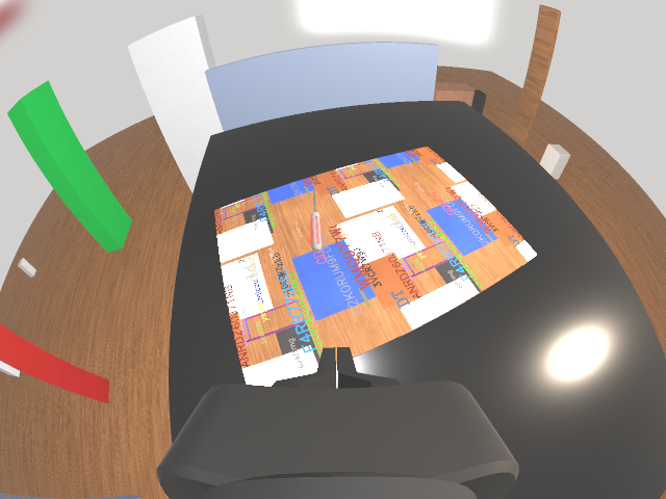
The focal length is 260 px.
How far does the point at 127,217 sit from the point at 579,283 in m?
2.54

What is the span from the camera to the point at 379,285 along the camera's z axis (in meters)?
0.26

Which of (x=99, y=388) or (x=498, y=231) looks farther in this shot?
(x=99, y=388)

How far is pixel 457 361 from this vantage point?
208 mm

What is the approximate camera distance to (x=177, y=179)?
206.7 centimetres

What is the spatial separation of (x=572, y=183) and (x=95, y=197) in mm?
4057

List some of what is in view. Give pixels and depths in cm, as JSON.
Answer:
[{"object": "screwdriver", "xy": [315, 229], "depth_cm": 29.7}]

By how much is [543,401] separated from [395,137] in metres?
0.45

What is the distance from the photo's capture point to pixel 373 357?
8.64 inches

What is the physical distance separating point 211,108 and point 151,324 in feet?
4.57

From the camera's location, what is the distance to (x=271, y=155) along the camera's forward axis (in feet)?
1.40

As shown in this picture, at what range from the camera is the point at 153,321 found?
123.5 cm

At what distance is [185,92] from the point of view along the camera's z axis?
1278mm

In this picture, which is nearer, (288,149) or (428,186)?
(428,186)

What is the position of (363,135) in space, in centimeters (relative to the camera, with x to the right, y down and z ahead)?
(5.6, -20.7, 44.5)

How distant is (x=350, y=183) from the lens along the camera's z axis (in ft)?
1.18

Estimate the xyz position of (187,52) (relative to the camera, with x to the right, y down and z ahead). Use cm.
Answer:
(-86.1, -116.9, 108.3)
